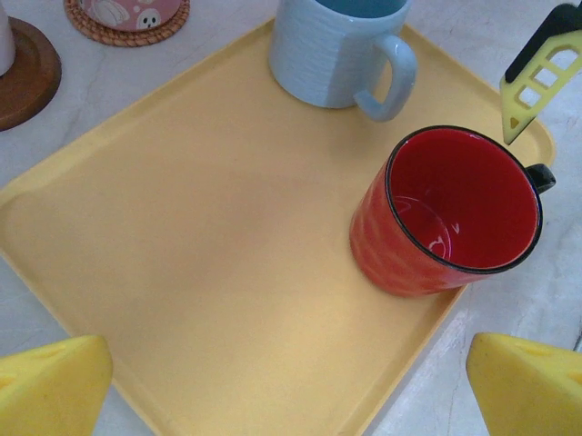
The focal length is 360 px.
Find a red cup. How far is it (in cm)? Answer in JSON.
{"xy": [447, 217], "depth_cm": 26.0}
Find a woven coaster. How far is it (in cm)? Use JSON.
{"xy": [110, 36], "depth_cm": 30.1}
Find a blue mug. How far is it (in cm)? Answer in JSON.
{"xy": [332, 45], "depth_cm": 24.8}
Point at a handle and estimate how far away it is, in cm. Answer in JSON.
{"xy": [542, 177], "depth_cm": 21.4}
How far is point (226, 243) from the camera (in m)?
0.250
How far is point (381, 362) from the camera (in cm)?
23.4
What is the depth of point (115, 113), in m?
0.280
